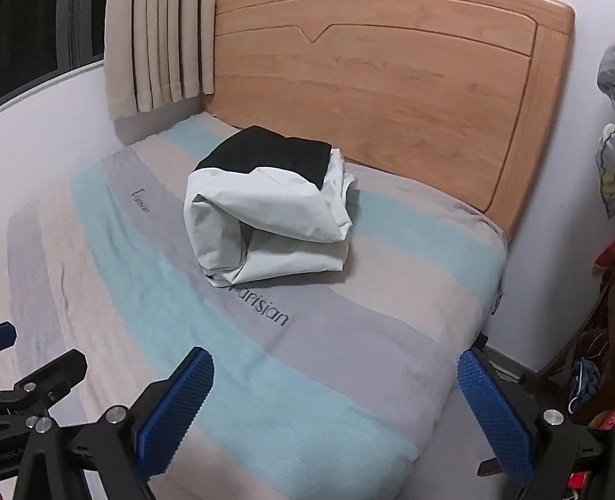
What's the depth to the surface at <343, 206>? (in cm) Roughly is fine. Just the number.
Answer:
47
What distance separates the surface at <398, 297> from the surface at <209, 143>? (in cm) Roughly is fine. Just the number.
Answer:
89
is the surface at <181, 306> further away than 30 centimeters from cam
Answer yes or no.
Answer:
Yes
